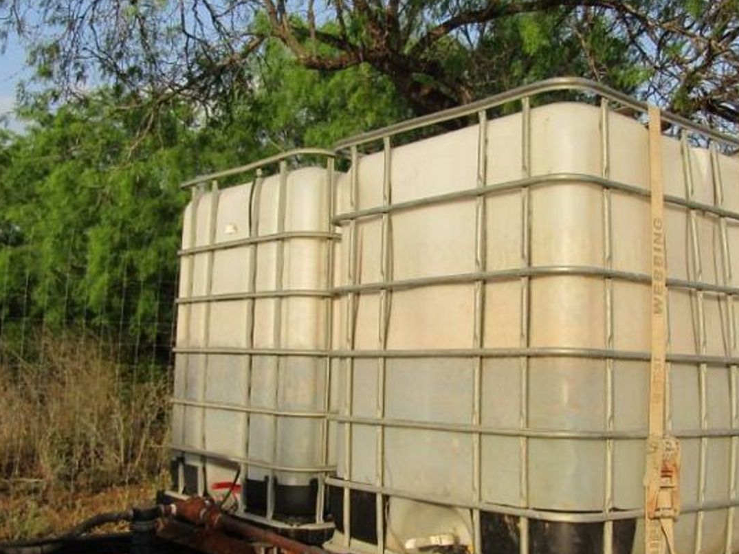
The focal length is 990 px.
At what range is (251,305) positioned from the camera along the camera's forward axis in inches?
165

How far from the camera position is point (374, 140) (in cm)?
359

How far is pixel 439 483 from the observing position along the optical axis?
312cm

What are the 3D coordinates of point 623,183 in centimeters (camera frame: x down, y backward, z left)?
(-28, -297, -77)

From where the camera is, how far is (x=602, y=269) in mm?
2830

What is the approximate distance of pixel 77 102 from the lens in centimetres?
1025

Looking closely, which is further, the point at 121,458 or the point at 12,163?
the point at 12,163

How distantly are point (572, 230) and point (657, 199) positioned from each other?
36 centimetres

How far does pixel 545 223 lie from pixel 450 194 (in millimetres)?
414

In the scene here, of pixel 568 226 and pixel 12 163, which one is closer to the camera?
pixel 568 226

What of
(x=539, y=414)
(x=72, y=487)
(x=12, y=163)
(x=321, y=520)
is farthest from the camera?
(x=12, y=163)

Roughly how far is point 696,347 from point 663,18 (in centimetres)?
700

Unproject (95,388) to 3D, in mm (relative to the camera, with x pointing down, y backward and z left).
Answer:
(1129, -10140, 2773)

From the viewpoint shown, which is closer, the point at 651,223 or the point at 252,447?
the point at 651,223

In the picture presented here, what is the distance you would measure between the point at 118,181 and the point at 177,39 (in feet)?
5.32

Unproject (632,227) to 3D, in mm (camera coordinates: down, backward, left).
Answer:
(-150, -2986, -803)

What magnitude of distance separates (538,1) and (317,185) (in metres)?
5.96

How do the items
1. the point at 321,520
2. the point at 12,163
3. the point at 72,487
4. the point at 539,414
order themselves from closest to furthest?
the point at 539,414 < the point at 321,520 < the point at 72,487 < the point at 12,163

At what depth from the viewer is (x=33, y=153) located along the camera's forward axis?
467 inches

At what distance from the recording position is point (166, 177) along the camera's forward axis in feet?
32.2

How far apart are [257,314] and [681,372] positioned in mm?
1806

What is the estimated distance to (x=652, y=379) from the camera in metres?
2.91

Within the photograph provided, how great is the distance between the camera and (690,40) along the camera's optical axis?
8549 mm
